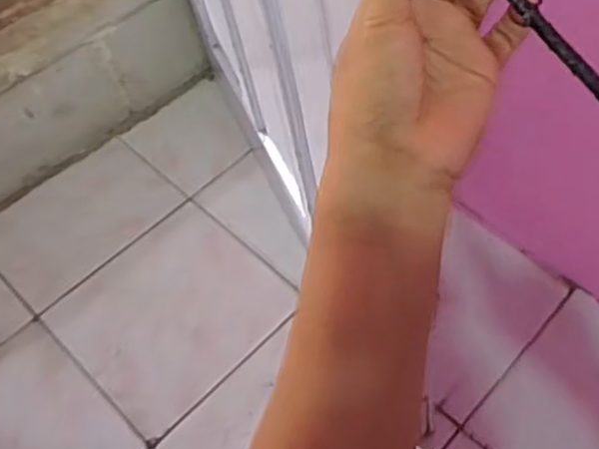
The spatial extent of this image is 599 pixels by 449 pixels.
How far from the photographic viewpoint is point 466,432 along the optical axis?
987mm

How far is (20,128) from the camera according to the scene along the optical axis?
129.0 cm

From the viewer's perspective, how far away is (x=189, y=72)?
1415mm

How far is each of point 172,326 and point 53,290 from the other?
0.220 m

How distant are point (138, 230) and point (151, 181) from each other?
0.103 meters

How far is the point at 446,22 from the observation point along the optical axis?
1.138 feet

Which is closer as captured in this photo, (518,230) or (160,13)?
(518,230)

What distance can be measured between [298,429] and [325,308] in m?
0.062

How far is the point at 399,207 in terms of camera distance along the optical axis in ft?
1.067

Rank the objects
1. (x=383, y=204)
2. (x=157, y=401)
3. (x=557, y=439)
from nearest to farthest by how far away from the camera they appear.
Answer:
1. (x=383, y=204)
2. (x=557, y=439)
3. (x=157, y=401)

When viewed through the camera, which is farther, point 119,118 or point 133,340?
point 119,118

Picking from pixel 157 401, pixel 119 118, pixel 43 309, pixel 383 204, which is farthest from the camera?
pixel 119 118

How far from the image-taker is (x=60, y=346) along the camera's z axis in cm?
116.8

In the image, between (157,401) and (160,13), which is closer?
(157,401)

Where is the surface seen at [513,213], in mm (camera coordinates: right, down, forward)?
(358, -19, 1158)

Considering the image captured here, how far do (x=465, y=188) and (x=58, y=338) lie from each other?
69.6cm

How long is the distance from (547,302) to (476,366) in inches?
5.74

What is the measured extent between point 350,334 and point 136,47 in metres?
1.107

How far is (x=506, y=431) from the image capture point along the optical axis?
99.2 centimetres

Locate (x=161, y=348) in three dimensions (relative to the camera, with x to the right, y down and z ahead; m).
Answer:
(-0.203, 0.184, 1.135)

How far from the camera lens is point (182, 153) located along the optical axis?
1.362m

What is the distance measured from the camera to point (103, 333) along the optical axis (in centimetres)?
117.7

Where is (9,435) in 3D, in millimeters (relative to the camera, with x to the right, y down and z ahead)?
(-401, 293, 1094)
